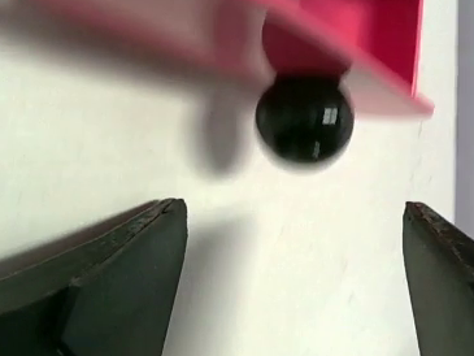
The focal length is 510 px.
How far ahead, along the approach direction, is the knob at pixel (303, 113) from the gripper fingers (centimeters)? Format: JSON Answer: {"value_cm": 2}
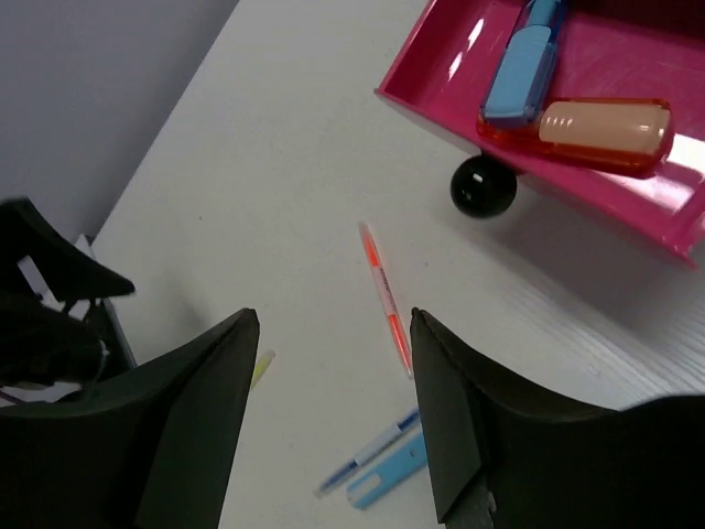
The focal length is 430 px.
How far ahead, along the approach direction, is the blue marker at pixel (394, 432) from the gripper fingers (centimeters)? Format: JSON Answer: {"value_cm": 3}
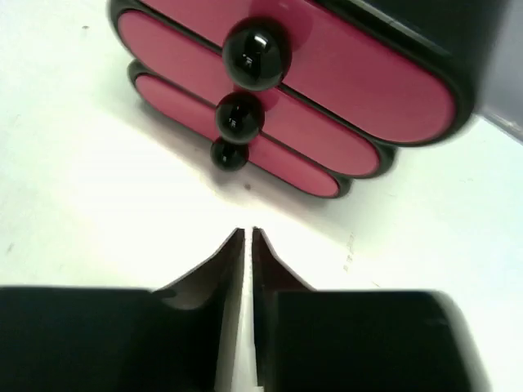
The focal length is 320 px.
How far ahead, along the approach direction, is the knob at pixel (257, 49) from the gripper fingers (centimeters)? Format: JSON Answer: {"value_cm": 5}
